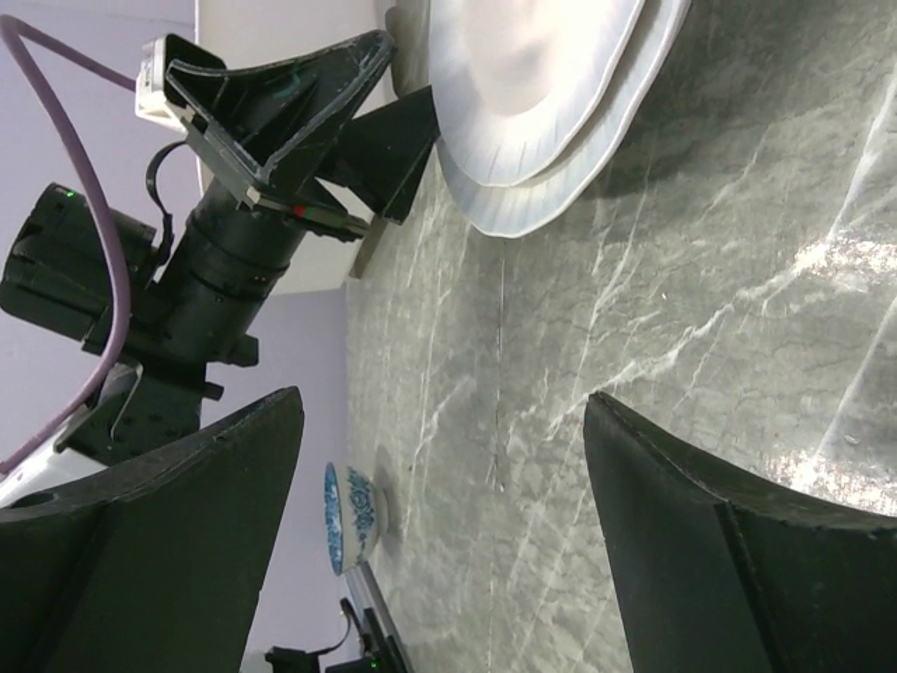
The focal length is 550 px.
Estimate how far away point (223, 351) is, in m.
0.325
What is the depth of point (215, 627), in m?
0.098
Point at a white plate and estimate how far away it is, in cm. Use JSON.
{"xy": [522, 69], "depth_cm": 23.2}
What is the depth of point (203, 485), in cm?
9.3
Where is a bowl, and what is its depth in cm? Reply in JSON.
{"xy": [356, 518], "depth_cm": 55.5}
